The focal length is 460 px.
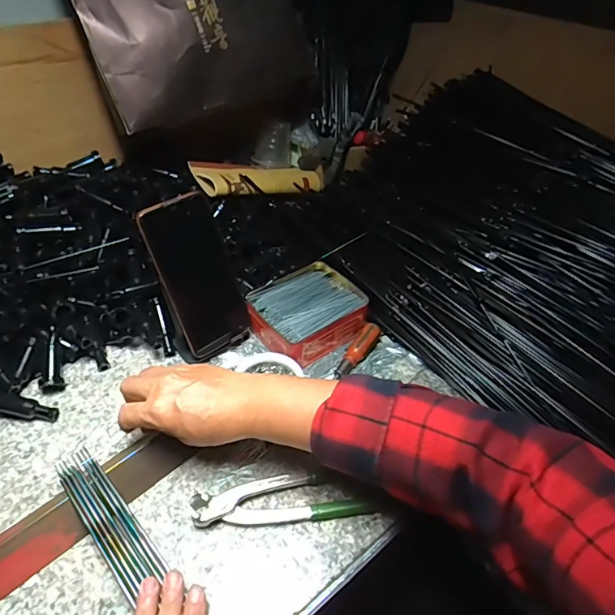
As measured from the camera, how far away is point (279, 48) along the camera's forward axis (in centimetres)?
61.1

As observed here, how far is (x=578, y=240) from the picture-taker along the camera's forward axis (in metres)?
0.515

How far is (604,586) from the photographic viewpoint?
0.233 m

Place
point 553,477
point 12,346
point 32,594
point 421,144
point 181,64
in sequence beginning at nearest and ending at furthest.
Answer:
1. point 553,477
2. point 32,594
3. point 12,346
4. point 181,64
5. point 421,144

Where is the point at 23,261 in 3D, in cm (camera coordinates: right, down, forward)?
(-32.7, -5.3, 52.7)

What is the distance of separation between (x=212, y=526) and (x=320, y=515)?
0.094 metres

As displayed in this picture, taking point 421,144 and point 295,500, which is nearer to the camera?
point 295,500

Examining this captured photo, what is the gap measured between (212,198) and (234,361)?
0.255m

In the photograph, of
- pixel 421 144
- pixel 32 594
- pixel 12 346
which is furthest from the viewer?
pixel 421 144

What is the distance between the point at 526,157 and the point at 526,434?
0.416 metres

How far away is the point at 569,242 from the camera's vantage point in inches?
20.31

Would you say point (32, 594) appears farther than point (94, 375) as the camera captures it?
No

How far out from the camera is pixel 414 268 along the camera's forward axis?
0.563 m

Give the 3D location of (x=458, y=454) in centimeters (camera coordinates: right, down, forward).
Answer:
(10.0, 9.7, 30.4)

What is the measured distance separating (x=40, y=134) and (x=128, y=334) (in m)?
0.306

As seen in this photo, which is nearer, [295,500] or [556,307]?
[295,500]

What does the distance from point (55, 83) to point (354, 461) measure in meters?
0.589

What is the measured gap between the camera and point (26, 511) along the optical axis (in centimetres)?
40.2

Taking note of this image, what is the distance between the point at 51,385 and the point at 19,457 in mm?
79

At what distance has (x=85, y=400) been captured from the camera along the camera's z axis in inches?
19.22

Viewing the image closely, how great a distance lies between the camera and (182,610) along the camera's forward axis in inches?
13.11

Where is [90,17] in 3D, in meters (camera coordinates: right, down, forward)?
(-0.239, -0.320, 0.506)

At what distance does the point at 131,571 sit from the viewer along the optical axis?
362 millimetres
